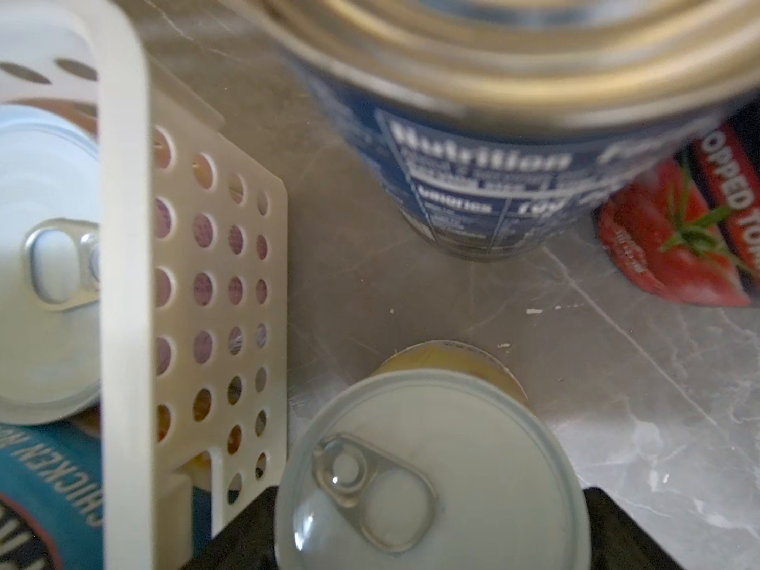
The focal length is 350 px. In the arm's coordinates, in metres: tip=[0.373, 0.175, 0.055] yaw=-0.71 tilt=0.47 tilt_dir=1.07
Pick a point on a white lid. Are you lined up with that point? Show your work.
White lid: at (433, 512)
Where the gripper would land: (428, 505)
Gap right in the picture ≈ 0.003 m
Gap up in the picture ≈ 0.006 m, after correcting for the viewing angle (in raw pixels, the point is below the landing spot)
Picture right, in the arm's axes = (cos(yaw), sin(yaw)) = (cos(-0.71), sin(-0.71)) = (0.758, -0.652)
Picture up, in the arm's axes = (-sin(yaw), cos(yaw)) = (0.652, 0.758)
Move = gap right × picture right + gap up × picture up = 0.003 × (0.758, -0.652) + 0.006 × (0.652, 0.758) = (0.006, 0.003) m
Goal = tip + move = (0.373, 0.175) + (0.006, 0.003) = (0.379, 0.178) m
Distance to move = √(0.006² + 0.003²) = 0.007 m
Lined up (within 0.02 m)? 0.007 < 0.02, so yes
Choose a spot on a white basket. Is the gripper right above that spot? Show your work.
White basket: at (54, 52)
Where the gripper would land: (428, 505)
Gap right in the picture ≈ -0.080 m
Gap up in the picture ≈ 0.100 m
Picture right, in the arm's axes = (cos(yaw), sin(yaw)) = (cos(-0.71), sin(-0.71)) = (0.758, -0.652)
Picture up, in the arm's axes = (-sin(yaw), cos(yaw)) = (0.652, 0.758)
Move = gap right × picture right + gap up × picture up = -0.080 × (0.758, -0.652) + 0.100 × (0.652, 0.758) = (0.005, 0.128) m
Goal = tip + move = (0.373, 0.175) + (0.005, 0.128) = (0.378, 0.303) m
Distance to move = √(0.005² + 0.128²) = 0.128 m
Lined up (within 0.02 m)? 0.128 ≥ 0.02, so no
